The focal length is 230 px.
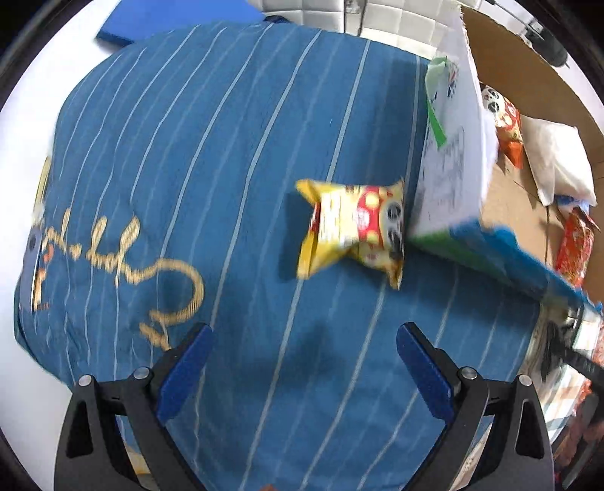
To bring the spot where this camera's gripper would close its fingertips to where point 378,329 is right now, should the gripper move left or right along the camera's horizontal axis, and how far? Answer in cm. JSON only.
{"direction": "right", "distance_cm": 7.3}

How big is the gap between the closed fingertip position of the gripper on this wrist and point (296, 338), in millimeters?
95

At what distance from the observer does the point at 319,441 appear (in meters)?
0.205

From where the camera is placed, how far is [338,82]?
0.734ft

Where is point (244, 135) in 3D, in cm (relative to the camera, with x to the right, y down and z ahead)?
(-6.6, -13.5, 22.7)

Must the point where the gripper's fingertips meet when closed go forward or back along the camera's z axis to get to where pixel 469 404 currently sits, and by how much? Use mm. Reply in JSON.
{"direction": "back", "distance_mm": 82}

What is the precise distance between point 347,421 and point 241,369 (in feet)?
0.432

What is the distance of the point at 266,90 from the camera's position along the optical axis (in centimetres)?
23.0

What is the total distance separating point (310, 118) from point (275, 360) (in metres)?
0.260

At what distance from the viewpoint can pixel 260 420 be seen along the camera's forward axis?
0.691ft

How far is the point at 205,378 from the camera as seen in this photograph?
0.217m

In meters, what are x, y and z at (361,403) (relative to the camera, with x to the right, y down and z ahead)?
(0.062, 0.158, 0.206)

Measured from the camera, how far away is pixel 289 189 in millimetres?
220

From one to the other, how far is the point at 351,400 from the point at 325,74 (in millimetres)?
384

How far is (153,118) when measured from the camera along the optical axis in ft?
0.756

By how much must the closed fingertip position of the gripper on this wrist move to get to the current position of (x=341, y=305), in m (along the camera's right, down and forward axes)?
(0.036, 0.012, 0.083)

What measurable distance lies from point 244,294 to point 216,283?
30mm

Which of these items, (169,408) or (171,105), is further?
(171,105)

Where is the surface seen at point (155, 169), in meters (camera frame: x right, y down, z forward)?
(-0.184, -0.108, 0.230)

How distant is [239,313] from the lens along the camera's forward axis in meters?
0.218

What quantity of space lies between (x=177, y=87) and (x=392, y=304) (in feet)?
1.296

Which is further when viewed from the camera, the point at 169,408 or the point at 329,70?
the point at 329,70

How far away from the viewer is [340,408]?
207 mm
